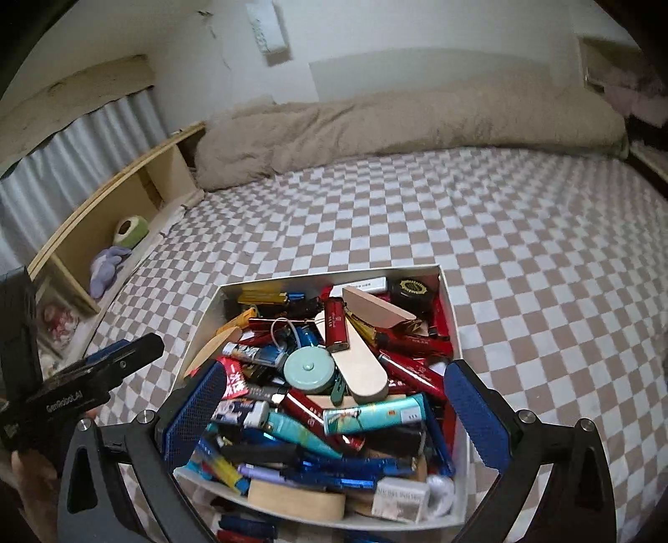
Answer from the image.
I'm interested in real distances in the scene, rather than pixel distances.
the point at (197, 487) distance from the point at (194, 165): 1197 millimetres
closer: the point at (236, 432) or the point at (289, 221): the point at (236, 432)
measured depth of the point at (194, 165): 959 millimetres
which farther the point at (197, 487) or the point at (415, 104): the point at (415, 104)
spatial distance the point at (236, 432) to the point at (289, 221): 527 millimetres
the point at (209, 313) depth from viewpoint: 328 millimetres
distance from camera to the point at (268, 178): 901 millimetres
